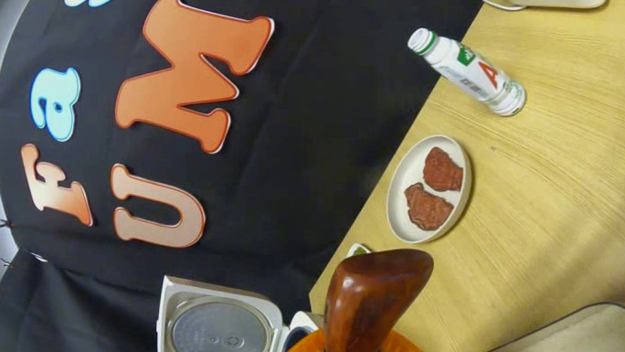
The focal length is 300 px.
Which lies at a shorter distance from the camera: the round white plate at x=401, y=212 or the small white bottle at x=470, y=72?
The small white bottle.

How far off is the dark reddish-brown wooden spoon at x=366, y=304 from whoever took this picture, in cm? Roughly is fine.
8 cm.

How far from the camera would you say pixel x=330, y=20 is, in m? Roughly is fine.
0.55 m.

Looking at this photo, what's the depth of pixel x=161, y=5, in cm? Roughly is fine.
48 cm.

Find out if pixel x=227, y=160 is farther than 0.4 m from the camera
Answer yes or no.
Yes.

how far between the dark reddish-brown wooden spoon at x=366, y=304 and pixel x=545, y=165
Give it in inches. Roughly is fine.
14 in.

